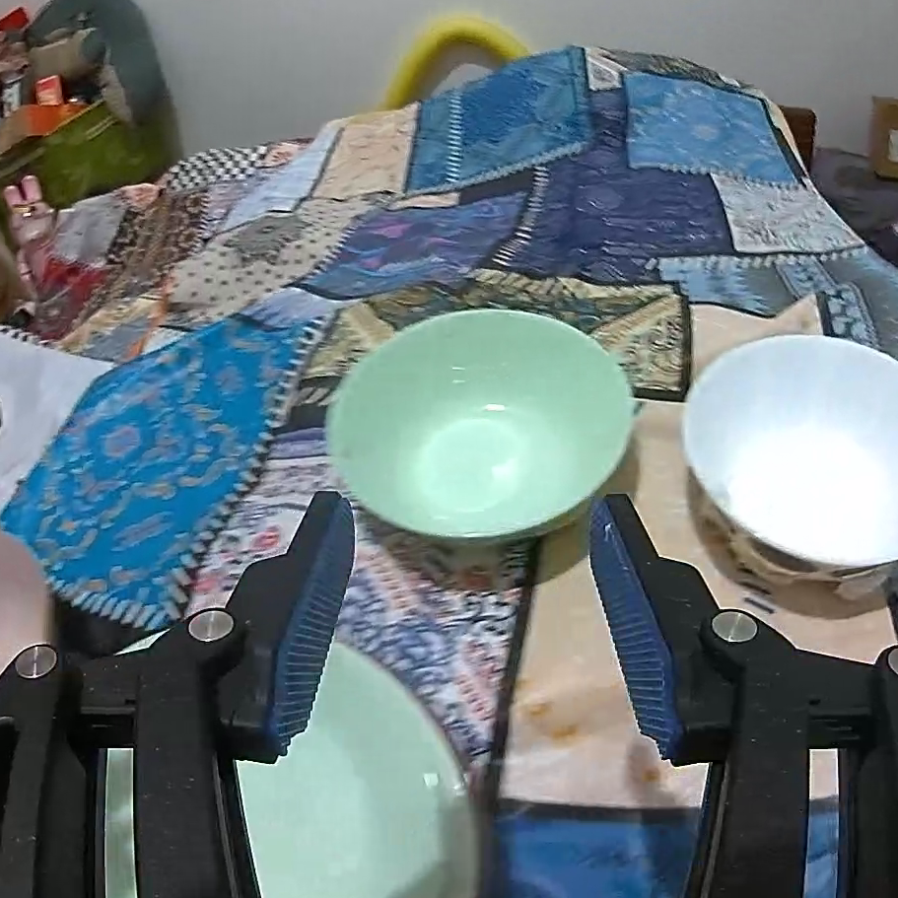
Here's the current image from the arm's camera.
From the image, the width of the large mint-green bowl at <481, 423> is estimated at 14.0 cm.
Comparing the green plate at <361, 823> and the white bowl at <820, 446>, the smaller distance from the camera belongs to the green plate.
